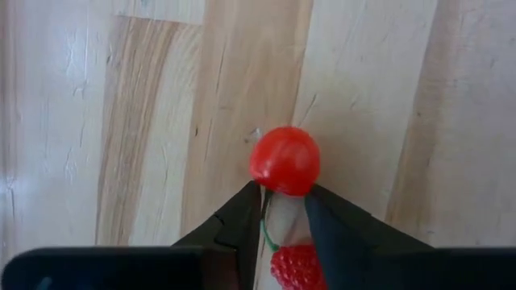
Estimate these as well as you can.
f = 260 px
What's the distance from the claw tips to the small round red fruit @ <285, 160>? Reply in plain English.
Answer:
About 1in straight-line.
